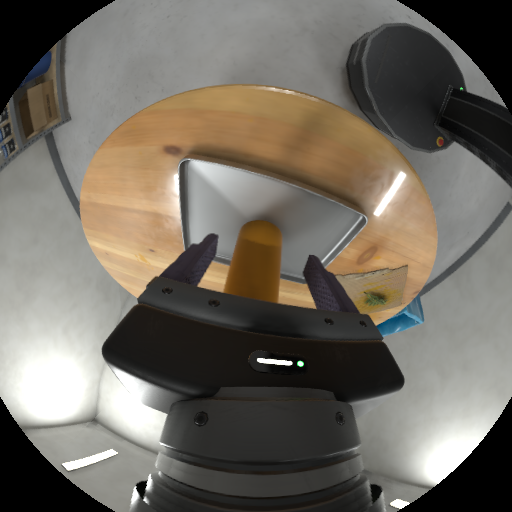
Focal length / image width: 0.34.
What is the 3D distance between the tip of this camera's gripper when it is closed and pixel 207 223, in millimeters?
133

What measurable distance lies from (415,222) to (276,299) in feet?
0.85

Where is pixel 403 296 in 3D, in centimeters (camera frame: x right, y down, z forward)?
(44.4, 12.2, 38.9)

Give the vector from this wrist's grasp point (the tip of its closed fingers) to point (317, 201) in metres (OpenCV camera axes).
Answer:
(0.074, -0.070, 0.028)

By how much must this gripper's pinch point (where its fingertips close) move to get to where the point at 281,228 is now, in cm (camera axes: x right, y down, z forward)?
(3.2, -4.0, 7.6)

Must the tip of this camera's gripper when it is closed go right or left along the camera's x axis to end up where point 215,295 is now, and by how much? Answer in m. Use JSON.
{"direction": "left", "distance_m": 0.024}

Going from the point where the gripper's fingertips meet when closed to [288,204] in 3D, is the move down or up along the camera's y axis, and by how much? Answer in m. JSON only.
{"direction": "up", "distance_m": 0.067}

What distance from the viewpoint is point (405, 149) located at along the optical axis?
0.60 m

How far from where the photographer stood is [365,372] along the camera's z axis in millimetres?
44

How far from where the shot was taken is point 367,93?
0.34 m

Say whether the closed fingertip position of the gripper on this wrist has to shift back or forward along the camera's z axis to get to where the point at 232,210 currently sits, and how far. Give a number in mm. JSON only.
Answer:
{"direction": "forward", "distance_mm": 61}

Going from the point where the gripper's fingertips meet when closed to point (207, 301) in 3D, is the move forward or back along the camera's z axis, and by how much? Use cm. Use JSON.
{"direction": "back", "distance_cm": 11.9}

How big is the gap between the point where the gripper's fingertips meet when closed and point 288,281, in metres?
0.22

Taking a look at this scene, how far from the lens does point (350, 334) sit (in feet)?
0.21

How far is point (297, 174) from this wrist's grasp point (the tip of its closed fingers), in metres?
0.11

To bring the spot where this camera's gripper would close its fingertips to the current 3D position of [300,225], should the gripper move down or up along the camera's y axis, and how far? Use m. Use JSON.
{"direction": "up", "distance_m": 0.044}

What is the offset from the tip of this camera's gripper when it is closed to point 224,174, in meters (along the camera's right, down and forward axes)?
(-0.046, -0.100, 0.016)

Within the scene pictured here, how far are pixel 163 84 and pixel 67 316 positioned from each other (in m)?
2.56

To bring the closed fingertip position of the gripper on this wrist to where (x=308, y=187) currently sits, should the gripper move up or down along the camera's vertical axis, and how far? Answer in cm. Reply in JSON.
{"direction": "up", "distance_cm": 8.0}

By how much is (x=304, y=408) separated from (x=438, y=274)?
266.9 centimetres
